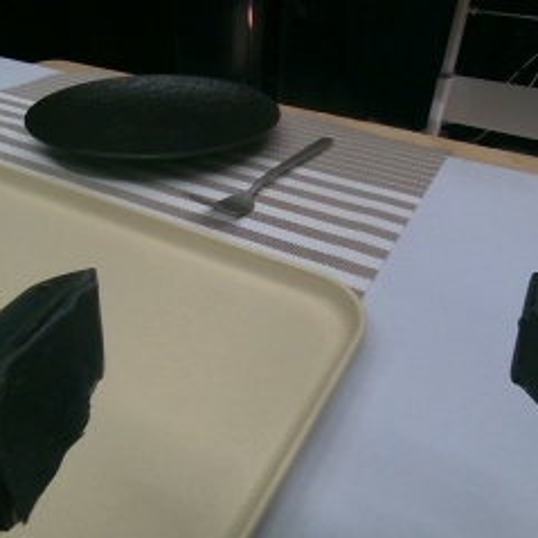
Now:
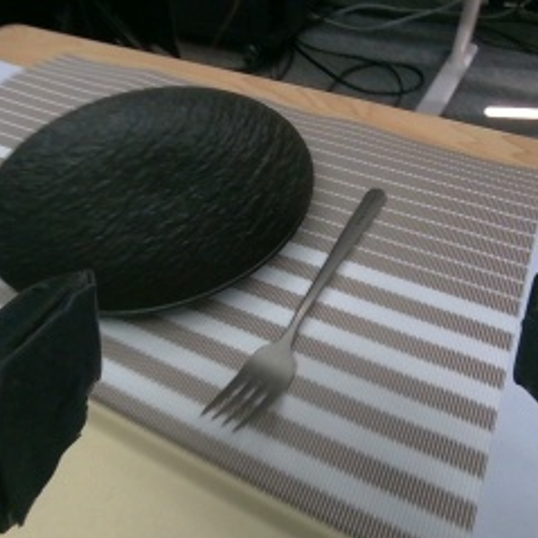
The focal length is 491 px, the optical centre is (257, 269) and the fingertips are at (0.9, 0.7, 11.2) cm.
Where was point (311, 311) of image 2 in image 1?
[266, 185]
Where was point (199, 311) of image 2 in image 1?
[182, 180]
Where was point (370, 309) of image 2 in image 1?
[311, 187]
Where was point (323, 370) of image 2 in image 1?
[272, 211]
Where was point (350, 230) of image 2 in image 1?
[301, 154]
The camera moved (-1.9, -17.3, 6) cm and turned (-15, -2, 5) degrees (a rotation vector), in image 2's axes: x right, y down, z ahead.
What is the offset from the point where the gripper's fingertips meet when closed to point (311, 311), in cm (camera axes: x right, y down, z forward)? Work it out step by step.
Same point in image 1: (266, 185)
Lens distortion: small
With the camera's turn undone = (266, 185) rotated by (15, 2, -5) degrees = (271, 42)
Parallax in y = 42 - 311 = -269 px
Pixels from centre = 42 - 269 = -227 px
Depth = (focal length * move down - pixels from centre * move ahead) / parallax = (491 * (-17.3) - (-227) * 6) / (-269) = (-8494.3 - (-1362)) / (-269) = -7132.3 / (-269) = 26.5 cm
Right of the camera = (x - centre x) * depth / focal length = (311 - 257) * 26.5 / 491 = 2.9 cm
Down from the camera = (y - centre y) * depth / focal length = (311 - 269) * 26.5 / 491 = 2.3 cm
Offset = (right, down, depth) - fingertips = (2.9, 2.3, 26.5) - (0.9, 0.7, 11.2) = (2.0, 1.6, 15.3) cm
Between the fingers? no
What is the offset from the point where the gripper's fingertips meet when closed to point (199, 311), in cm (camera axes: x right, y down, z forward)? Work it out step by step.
Same point in image 1: (182, 180)
Lens distortion: small
With the camera's turn undone = (182, 180) rotated by (15, 2, -5) degrees = (180, 45)
Parallax in y = 45 - 311 = -266 px
Pixels from centre = 45 - 269 = -224 px
Depth = (focal length * move down - pixels from centre * move ahead) / parallax = (491 * (-17.3) - (-224) * 6) / (-266) = (-8494.3 - (-1344)) / (-266) = -7150.3 / (-266) = 26.9 cm
Right of the camera = (x - centre x) * depth / focal length = (199 - 257) * 26.9 / 491 = -3.2 cm
Down from the camera = (y - centre y) * depth / focal length = (311 - 269) * 26.9 / 491 = 2.3 cm
Offset = (right, down, depth) - fingertips = (-3.2, 2.3, 26.9) - (0.9, 0.7, 11.2) = (-4.1, 1.6, 15.7) cm
Between the fingers? no
